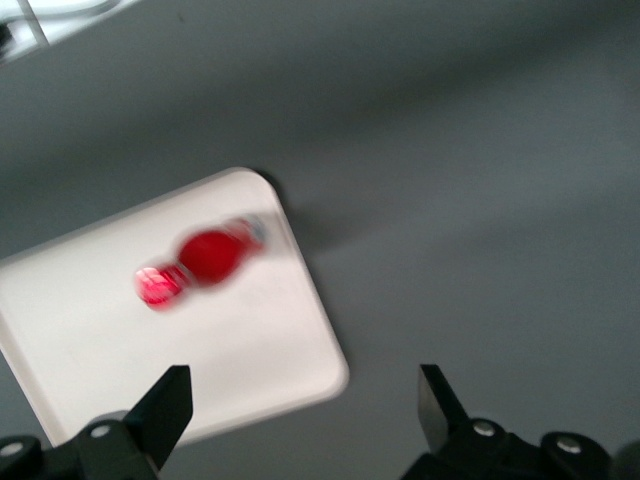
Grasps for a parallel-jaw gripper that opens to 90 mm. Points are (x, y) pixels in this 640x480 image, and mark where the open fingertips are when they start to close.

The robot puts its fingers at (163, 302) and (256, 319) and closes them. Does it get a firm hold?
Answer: No

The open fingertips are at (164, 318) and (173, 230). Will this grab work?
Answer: Yes

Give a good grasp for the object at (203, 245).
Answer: [[171, 241], [209, 298]]

